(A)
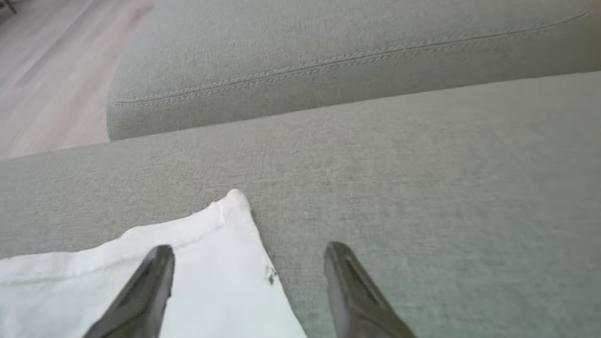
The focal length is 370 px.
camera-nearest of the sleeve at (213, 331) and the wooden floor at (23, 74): the sleeve
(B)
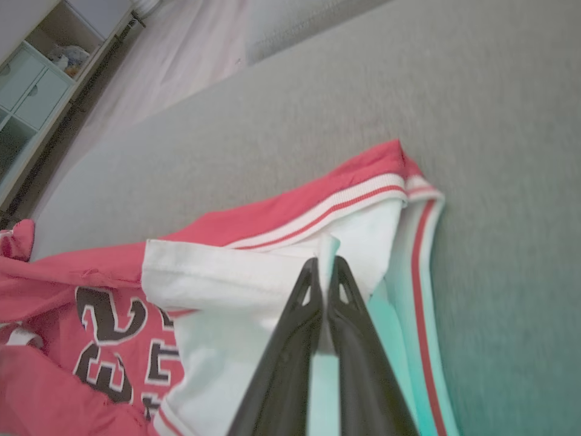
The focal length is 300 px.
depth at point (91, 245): 33.1 cm
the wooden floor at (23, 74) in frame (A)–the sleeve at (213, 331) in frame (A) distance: 193.7 cm
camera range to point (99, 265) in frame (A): 16.4 cm
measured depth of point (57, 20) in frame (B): 229.7 cm
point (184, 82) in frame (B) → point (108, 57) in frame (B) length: 171.6 cm
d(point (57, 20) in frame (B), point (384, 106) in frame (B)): 300.3 cm
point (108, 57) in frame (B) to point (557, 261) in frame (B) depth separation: 267.1 cm
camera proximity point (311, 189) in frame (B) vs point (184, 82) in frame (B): point (311, 189) in frame (B)
